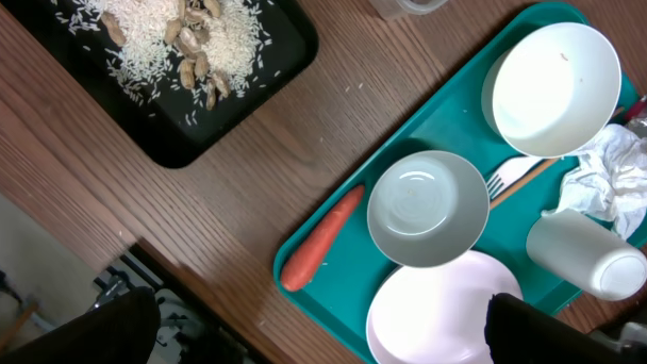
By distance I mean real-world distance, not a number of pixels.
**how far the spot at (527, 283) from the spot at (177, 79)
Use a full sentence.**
Taking depth into account, the spot at (527, 283) and the spot at (177, 79) are 17.9 in apart.

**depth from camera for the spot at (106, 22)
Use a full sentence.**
The spot at (106, 22) has a depth from the camera of 12.2 in.

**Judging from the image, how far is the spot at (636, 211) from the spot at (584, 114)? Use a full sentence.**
As the crow flies, the spot at (636, 211) to the spot at (584, 114) is 5.3 in.

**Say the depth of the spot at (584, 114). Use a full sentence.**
The camera sees the spot at (584, 114) at a depth of 13.2 in.

